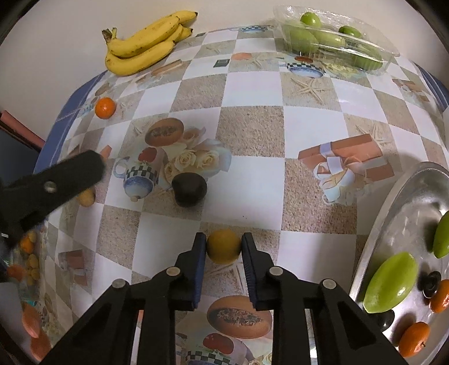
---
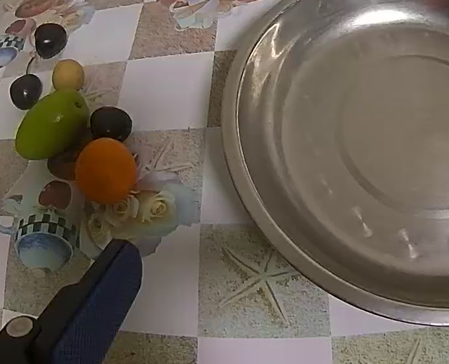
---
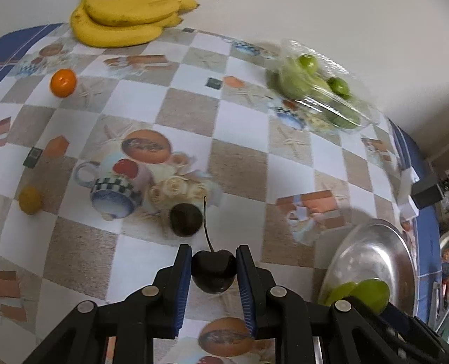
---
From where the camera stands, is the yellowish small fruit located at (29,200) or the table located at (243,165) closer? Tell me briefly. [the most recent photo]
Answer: The closer one is the yellowish small fruit.
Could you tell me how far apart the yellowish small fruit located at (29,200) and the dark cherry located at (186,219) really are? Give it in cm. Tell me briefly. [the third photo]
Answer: Around 14.7 cm, point to point.
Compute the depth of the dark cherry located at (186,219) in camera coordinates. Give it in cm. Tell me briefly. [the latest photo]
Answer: Looks like 16.8 cm.
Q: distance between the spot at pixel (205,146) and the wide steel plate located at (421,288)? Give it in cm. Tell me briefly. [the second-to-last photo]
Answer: I get 14.5 cm.
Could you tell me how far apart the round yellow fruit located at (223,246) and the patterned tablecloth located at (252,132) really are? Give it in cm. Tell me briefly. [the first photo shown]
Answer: Approximately 10.6 cm.
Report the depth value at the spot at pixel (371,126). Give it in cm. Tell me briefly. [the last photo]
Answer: Approximately 37.0 cm.
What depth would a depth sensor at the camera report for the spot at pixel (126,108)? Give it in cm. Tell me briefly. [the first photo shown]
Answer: It's 23.3 cm away.
